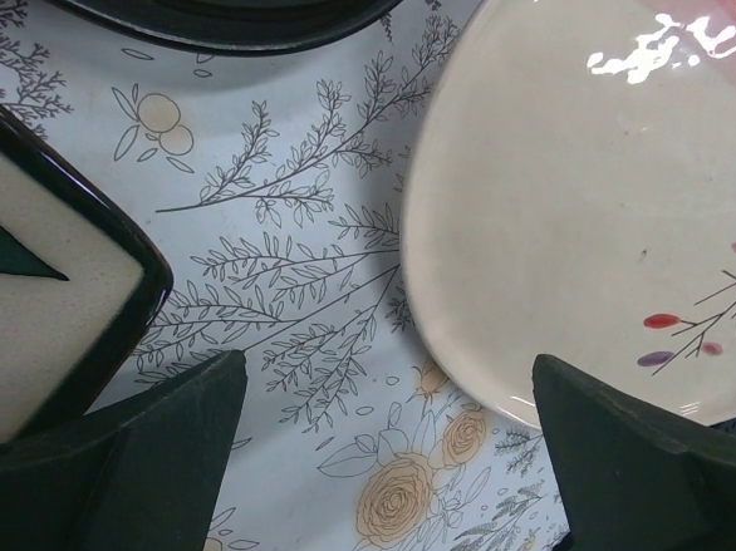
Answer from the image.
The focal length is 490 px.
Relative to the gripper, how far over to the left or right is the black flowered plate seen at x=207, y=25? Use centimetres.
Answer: About 3.7 centimetres left, I think.
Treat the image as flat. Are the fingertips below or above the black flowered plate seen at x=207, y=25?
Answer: The fingertips appear below the black flowered plate seen at x=207, y=25 in the image.
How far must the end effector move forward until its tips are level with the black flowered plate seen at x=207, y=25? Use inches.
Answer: It's 1.1 inches.
